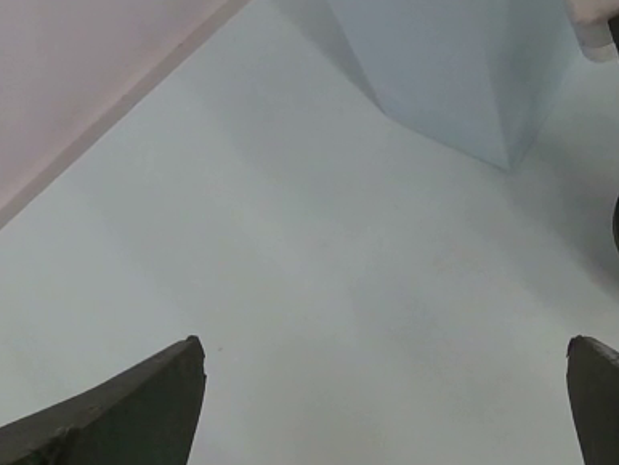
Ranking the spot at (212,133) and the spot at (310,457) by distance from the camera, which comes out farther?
The spot at (212,133)
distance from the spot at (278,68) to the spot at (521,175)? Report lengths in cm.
Approximately 23.3 cm
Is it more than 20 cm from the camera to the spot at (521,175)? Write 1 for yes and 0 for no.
1
